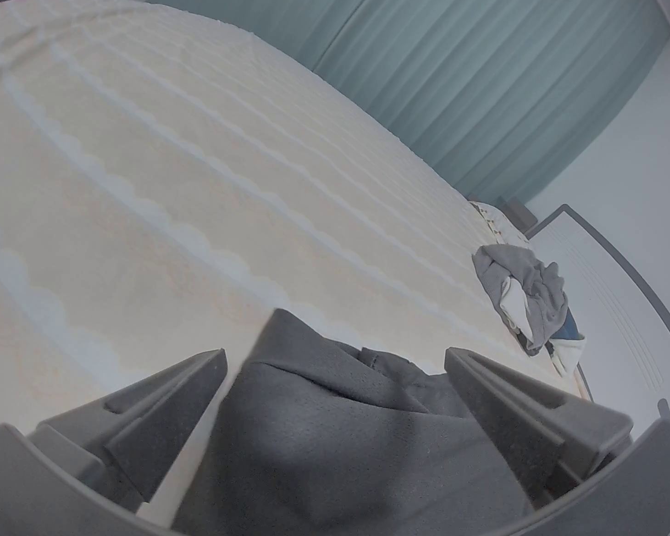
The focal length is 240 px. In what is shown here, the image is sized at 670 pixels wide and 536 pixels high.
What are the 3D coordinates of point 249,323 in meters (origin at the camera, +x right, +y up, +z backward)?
(-0.045, -0.030, -0.121)

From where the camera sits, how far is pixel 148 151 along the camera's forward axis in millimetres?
132

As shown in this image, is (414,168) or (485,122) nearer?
(414,168)

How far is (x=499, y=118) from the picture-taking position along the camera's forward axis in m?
1.11

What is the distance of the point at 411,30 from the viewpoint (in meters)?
0.90

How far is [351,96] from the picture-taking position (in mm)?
1221

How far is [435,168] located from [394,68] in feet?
2.25

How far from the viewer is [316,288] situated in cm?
16.5

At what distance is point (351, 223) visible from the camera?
246 millimetres

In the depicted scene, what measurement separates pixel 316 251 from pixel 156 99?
0.22m

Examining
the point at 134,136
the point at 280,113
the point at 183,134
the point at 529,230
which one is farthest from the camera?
the point at 529,230

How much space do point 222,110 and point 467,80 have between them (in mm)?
1510

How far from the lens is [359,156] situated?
41.7cm

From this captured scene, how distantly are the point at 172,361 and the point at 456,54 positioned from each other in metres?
1.69

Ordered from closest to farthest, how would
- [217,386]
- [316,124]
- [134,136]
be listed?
[217,386], [134,136], [316,124]

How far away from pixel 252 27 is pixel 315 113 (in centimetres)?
140.0

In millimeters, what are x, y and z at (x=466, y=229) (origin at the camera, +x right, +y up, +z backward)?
(390, 108, -647)

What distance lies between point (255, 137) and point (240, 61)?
1.148 feet

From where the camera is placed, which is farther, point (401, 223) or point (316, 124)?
point (316, 124)

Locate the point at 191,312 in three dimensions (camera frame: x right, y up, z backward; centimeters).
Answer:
(-6.9, -2.3, -10.5)

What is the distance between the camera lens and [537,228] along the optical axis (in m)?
1.20

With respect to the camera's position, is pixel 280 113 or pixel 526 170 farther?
pixel 526 170

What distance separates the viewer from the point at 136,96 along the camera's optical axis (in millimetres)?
147
